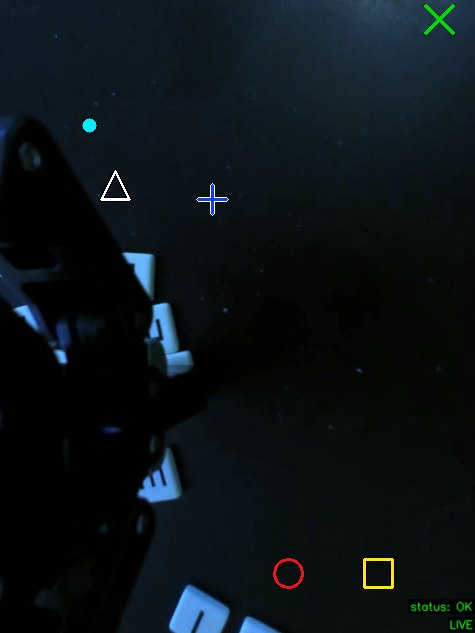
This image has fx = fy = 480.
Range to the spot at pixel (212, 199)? 17 cm
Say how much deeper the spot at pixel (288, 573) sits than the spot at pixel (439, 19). 3 cm
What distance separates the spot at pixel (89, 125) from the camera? 18 cm
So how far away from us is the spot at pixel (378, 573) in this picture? 17 cm
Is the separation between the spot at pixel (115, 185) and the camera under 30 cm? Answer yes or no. yes
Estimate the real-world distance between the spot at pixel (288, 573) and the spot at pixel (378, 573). 3 cm
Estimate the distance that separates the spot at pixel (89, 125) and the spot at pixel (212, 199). 6 cm
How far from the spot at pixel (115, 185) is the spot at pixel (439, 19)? 12 cm
